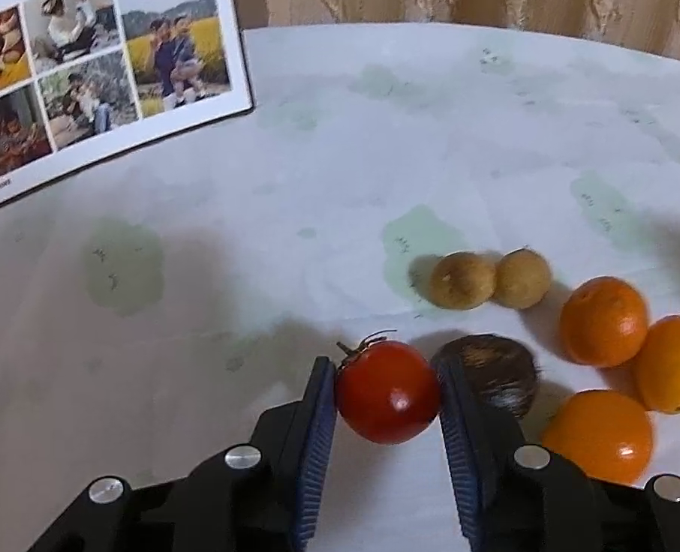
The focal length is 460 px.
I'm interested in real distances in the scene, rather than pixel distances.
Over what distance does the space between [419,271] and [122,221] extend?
0.166 metres

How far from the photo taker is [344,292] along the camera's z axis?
20.6 cm

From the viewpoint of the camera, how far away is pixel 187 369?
180 mm

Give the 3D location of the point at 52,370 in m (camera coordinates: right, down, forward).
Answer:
(-0.130, 0.044, 0.177)

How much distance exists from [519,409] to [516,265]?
0.069 m

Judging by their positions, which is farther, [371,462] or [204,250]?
[204,250]

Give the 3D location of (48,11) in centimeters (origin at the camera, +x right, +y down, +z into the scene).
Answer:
(-19.3, -16.3, 21.6)

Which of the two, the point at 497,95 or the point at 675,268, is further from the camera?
the point at 497,95

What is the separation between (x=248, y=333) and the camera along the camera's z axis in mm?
192

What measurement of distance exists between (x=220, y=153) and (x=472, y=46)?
0.261m

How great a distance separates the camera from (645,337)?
0.508 feet

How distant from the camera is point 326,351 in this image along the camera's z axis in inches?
7.31

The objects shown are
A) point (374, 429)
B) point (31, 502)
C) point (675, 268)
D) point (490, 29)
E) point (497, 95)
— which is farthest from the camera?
point (490, 29)

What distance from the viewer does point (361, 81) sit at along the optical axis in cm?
34.4

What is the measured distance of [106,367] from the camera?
179 mm

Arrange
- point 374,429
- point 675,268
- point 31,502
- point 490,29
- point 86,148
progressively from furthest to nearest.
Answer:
point 490,29
point 86,148
point 675,268
point 31,502
point 374,429

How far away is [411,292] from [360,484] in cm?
9.0

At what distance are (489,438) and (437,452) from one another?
0.258 ft

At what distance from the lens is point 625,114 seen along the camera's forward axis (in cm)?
32.5

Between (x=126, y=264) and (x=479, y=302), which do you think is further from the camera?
(x=126, y=264)

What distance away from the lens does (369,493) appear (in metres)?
0.146

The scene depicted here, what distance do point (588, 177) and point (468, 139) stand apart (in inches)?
3.32

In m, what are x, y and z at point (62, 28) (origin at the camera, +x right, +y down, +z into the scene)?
(-0.184, -0.154, 0.227)
